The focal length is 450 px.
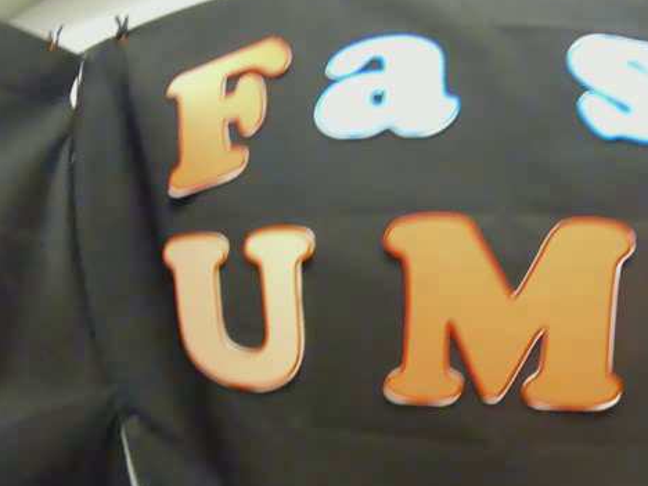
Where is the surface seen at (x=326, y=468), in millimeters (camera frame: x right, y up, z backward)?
(-1, -420, -643)

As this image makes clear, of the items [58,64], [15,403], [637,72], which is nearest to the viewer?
[637,72]

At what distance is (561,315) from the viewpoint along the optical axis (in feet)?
1.704

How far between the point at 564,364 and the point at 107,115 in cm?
106.9

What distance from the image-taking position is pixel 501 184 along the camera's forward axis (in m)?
0.588

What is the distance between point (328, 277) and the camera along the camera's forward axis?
0.678 meters

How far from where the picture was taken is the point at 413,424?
1.942ft

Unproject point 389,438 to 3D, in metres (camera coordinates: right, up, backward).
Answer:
(0.099, -0.334, -0.604)

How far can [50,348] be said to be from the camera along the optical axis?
2.541 feet

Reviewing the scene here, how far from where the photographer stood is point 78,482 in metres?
0.746

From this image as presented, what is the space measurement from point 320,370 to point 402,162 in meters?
0.387

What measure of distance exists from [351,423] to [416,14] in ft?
2.641

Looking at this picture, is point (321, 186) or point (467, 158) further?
point (321, 186)

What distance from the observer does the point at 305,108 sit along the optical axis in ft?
2.433

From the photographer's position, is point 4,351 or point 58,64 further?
point 58,64

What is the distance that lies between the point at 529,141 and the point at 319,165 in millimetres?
328

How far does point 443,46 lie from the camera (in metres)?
0.661

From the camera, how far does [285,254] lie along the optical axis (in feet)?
2.336

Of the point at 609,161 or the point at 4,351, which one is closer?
the point at 609,161

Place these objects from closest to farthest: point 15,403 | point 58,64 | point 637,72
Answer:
point 637,72 → point 15,403 → point 58,64

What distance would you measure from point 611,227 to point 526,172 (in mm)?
147

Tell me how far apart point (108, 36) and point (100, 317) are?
833 mm

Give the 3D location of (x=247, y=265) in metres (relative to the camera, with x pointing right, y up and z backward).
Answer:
(-0.131, -0.040, -0.748)
